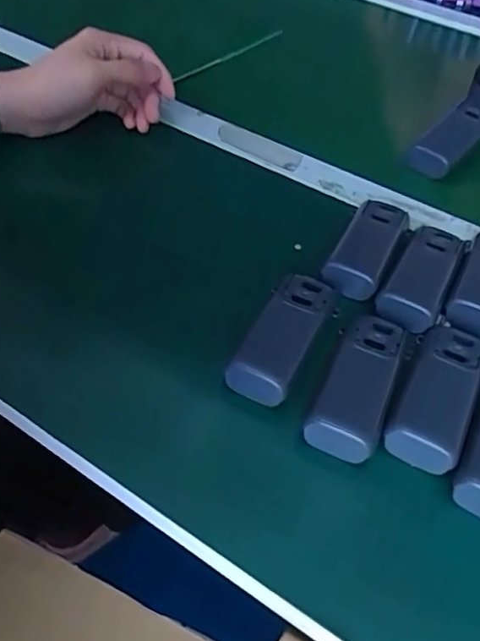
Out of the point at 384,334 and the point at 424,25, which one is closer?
the point at 384,334

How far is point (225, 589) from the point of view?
293 millimetres

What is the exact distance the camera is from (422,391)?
0.336 metres

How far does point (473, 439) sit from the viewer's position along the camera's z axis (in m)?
0.322

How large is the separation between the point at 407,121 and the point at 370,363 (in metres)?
0.897

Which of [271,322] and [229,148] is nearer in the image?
[271,322]

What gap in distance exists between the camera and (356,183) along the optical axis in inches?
19.43

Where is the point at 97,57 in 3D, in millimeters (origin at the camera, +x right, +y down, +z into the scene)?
(-119, -219, 480)

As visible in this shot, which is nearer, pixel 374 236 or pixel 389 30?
pixel 374 236

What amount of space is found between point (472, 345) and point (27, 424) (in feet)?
0.910

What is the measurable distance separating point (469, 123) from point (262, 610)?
465mm

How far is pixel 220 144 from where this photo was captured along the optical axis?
521 millimetres

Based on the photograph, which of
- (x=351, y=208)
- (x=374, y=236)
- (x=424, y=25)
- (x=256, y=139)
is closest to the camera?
(x=374, y=236)

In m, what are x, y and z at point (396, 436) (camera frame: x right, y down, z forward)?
(0.087, 0.064, 0.317)

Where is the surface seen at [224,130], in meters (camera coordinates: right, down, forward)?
(-0.015, -0.178, 0.541)

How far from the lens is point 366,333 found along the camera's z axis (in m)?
0.365

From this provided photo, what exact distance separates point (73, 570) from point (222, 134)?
1.280ft

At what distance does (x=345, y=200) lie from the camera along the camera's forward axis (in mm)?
482

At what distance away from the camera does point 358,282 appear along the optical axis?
0.395 metres

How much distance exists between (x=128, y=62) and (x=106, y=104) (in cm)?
6.1

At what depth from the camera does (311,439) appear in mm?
322

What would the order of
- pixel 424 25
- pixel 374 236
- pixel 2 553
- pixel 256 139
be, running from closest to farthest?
pixel 2 553, pixel 374 236, pixel 256 139, pixel 424 25

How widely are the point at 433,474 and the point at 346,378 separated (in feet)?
0.233
